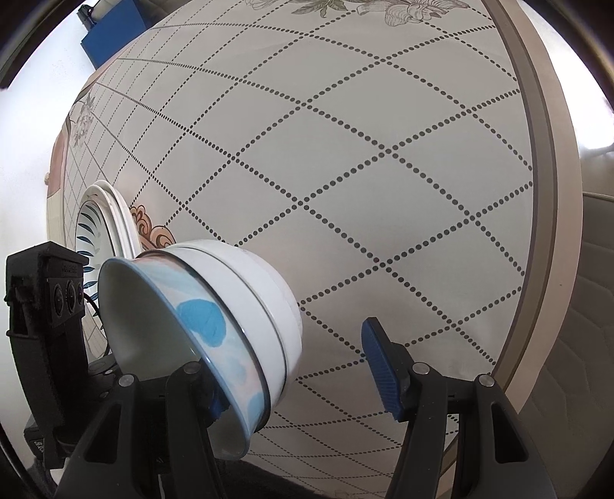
Question: From the viewpoint of this shot, is the point at 322,113 under 30 centimeters away?
Answer: Yes.

Question: Is the point at 227,267 at less than 21 centimeters from the camera?
Answer: Yes.

Question: distance the point at 332,142 and the point at 159,95
Measure in centimetres. A rough figure will do.
Answer: 20 centimeters.

Question: Please report the distance between the lens and the point at 258,334. Measure in centimetres. A rough figure will do.
Answer: 9 centimeters.

